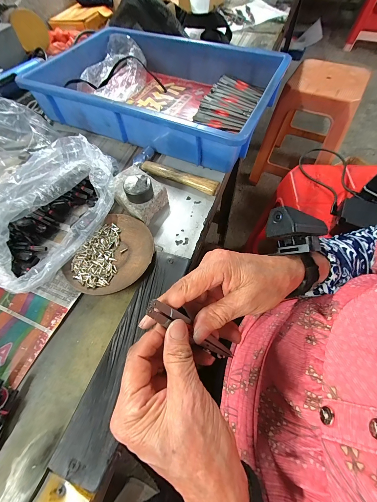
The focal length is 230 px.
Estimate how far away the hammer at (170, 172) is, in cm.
37.4
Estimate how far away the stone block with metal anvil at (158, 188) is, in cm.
33.1
